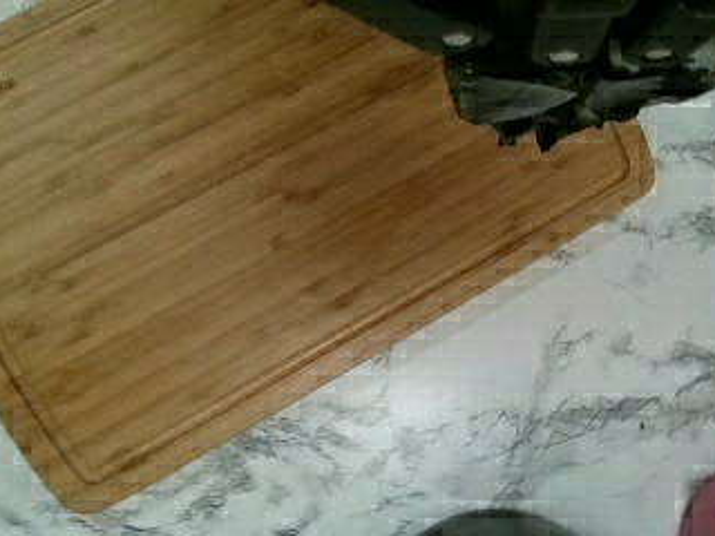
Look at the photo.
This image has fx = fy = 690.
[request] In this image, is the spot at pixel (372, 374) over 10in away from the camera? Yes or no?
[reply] yes
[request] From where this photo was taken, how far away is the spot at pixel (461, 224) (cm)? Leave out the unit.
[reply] 41.2
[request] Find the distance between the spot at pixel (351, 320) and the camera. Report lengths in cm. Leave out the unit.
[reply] 40.7
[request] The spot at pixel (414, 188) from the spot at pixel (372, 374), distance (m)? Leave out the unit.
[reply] 0.115
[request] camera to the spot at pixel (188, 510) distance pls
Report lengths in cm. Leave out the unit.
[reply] 41.1
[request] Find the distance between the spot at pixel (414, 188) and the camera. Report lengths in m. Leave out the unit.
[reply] 0.416
